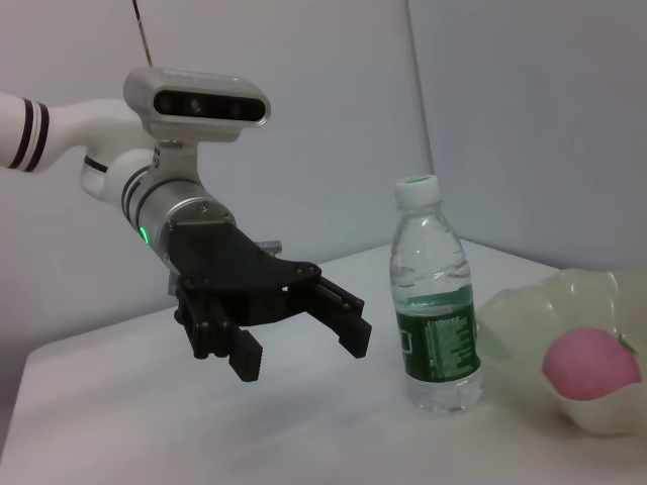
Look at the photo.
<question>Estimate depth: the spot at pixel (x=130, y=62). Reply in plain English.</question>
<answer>The camera depth at the spot at pixel (x=130, y=62) is 755 mm.</answer>
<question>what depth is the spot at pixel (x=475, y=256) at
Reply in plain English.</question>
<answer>Seen from the camera, the spot at pixel (x=475, y=256) lies at a depth of 804 mm.</answer>
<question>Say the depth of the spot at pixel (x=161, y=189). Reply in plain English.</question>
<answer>The range from the camera to the spot at pixel (x=161, y=189) is 425 mm.</answer>
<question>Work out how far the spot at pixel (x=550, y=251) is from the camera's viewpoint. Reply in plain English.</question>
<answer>Seen from the camera, the spot at pixel (x=550, y=251) lies at a depth of 756 mm.</answer>
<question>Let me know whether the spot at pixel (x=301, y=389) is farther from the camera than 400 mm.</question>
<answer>yes</answer>
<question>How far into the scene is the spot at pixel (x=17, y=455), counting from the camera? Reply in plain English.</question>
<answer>Relative to the camera, the spot at pixel (x=17, y=455) sits at a depth of 522 mm.</answer>
